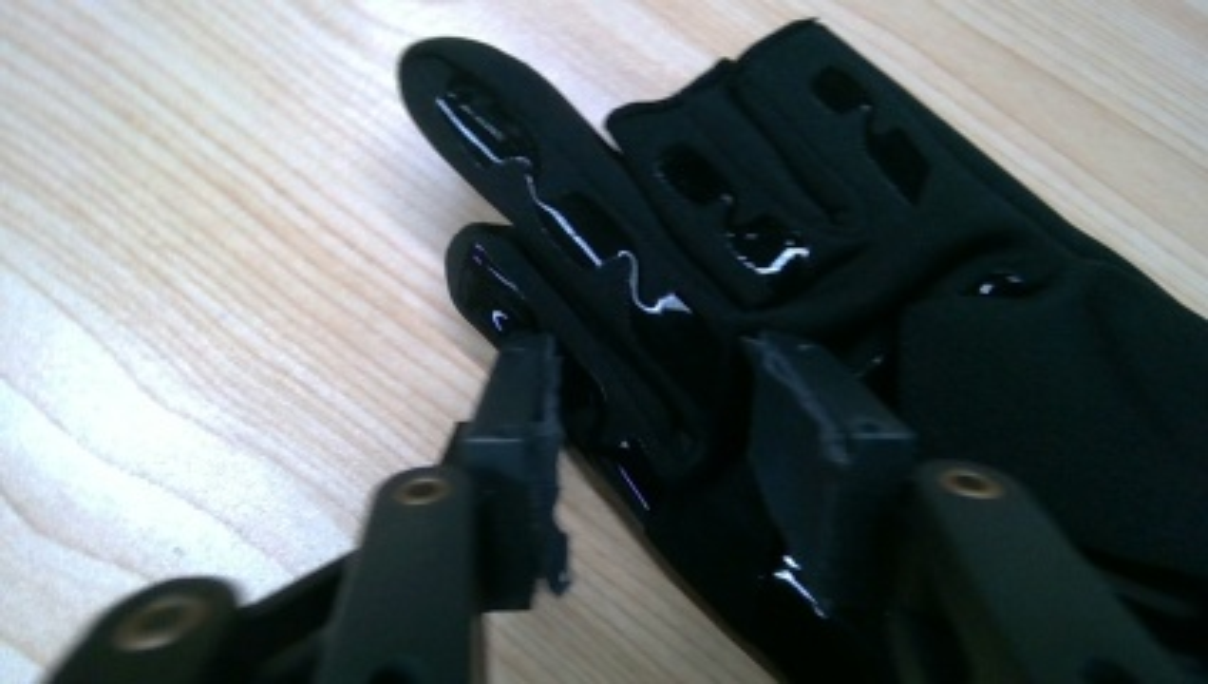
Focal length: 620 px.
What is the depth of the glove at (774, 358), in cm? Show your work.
Real size ≈ 8.3 cm
Endpoints: (643, 528), (950, 131)
Size in pixels = √((950 − 643)² + (528 − 131)²) = 502 px
Depth = focal length × real size ÷ size in pixels = 620 × 8.3 ÷ 502 = 10.3 cm
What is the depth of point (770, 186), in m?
0.111
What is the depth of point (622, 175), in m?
0.112
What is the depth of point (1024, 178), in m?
0.128
